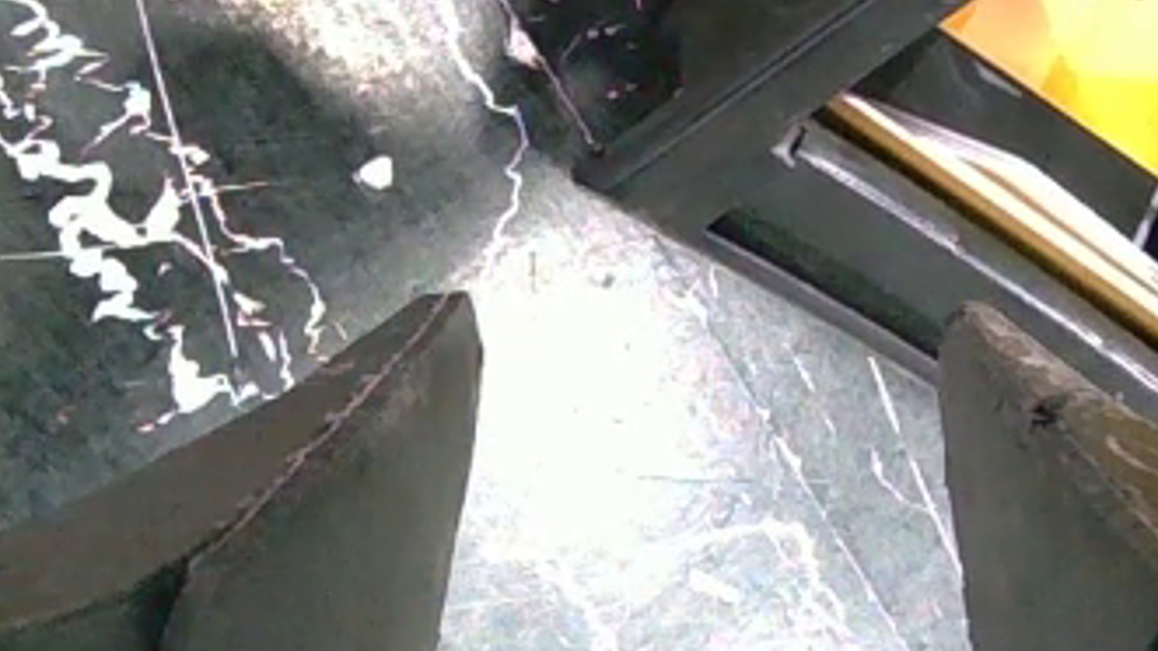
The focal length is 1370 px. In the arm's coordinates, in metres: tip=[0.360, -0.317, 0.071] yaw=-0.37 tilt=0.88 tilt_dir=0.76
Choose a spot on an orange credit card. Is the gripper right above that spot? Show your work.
Orange credit card: at (1138, 19)
Where the gripper would land: (524, 248)
Gap right in the picture ≈ 0.095 m
Gap up in the picture ≈ 0.035 m
Picture right, in the arm's axes = (cos(yaw), sin(yaw)) = (cos(-0.37), sin(-0.37)) = (0.932, -0.362)
Picture up, in the arm's axes = (-sin(yaw), cos(yaw)) = (0.362, 0.932)
Move = gap right × picture right + gap up × picture up = 0.095 × (0.932, -0.362) + 0.035 × (0.362, 0.932) = (0.101, -0.002) m
Target = tip + move = (0.360, -0.317) + (0.101, -0.002) = (0.461, -0.319) m
Length of the move = √(0.101² + (-0.002)²) = 0.101 m
Lined up (within 0.02 m)? 0.101 ≥ 0.02, so no
